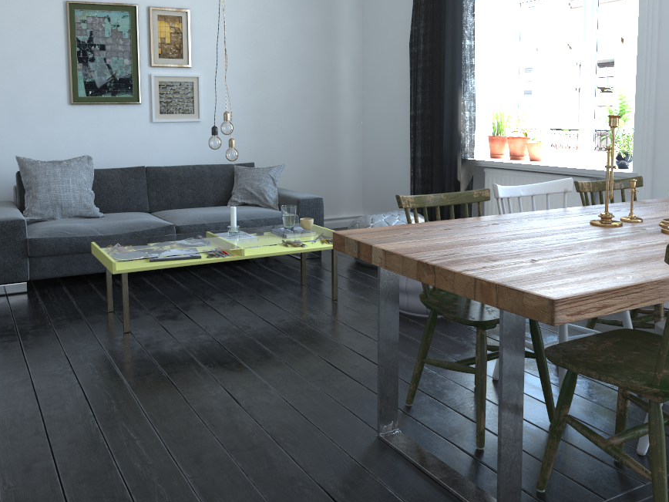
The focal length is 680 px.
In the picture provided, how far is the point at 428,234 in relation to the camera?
7.76 ft

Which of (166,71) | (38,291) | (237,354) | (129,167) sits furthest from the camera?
(166,71)

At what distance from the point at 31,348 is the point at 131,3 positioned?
325 cm

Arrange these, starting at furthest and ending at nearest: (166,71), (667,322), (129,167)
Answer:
(166,71), (129,167), (667,322)

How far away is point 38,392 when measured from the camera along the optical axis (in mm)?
2836

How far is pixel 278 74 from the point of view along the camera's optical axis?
6.15 meters

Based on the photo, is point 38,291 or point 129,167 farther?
point 129,167

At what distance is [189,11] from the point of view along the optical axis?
5629 mm

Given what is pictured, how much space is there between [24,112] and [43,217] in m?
1.03

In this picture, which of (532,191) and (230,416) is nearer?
(230,416)

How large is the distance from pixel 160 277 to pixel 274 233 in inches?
262

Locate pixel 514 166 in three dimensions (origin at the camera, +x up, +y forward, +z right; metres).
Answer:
(0.61, 4.90, 1.30)

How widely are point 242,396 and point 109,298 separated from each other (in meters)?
1.49

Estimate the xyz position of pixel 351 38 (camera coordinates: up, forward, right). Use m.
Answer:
(2.07, 6.46, 0.17)

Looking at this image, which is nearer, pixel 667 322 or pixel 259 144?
pixel 667 322

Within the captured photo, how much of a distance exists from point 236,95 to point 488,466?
448 cm

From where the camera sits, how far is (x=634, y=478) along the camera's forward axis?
220cm

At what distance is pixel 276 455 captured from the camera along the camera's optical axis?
2.34m

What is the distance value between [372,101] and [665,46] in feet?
10.2

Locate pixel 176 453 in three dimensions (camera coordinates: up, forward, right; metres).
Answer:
(-0.67, 2.35, -0.53)

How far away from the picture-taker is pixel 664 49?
379 cm

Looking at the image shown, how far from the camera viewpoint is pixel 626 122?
4422 mm

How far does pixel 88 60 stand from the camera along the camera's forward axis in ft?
17.5
